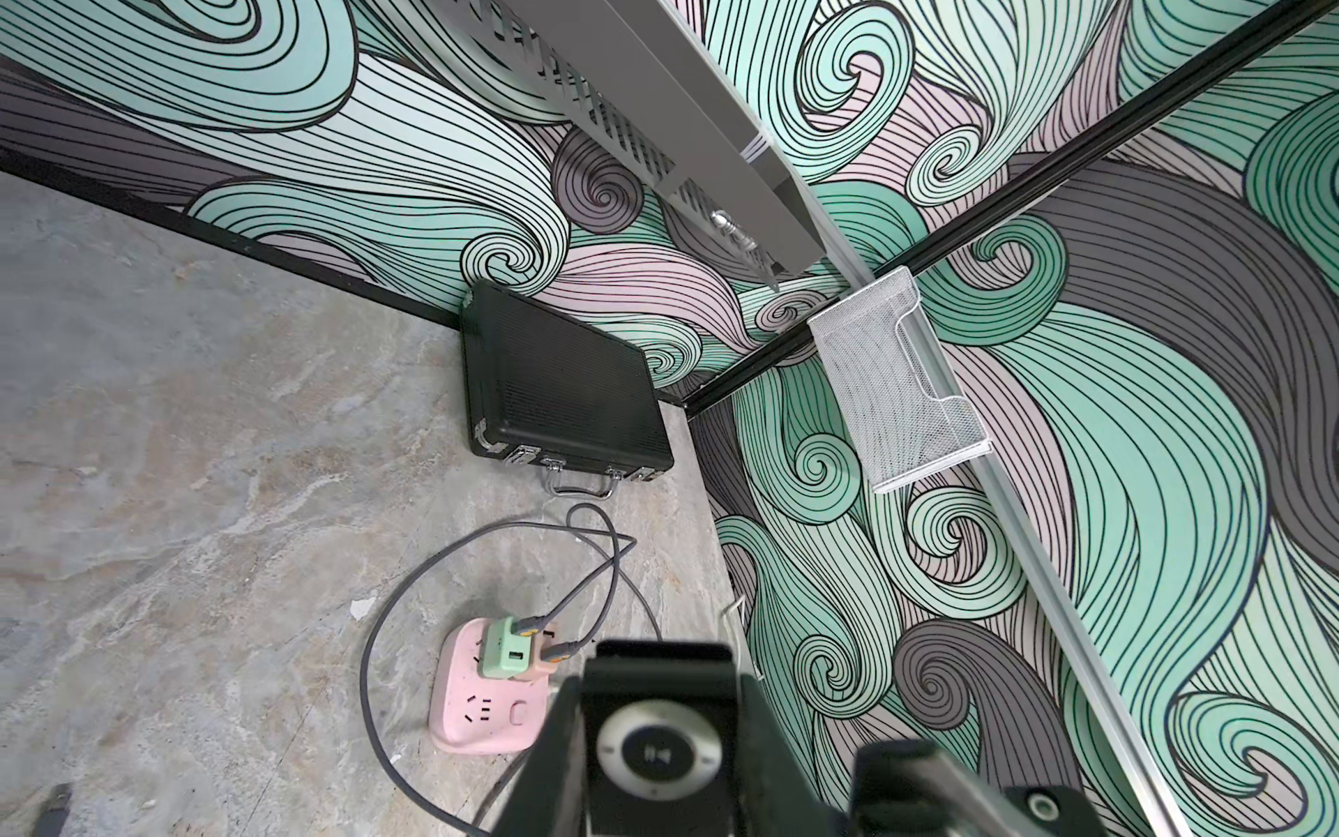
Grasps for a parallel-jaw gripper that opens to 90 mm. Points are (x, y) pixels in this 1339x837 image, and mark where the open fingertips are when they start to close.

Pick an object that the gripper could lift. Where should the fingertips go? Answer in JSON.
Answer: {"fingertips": [[520, 594], [561, 687]]}

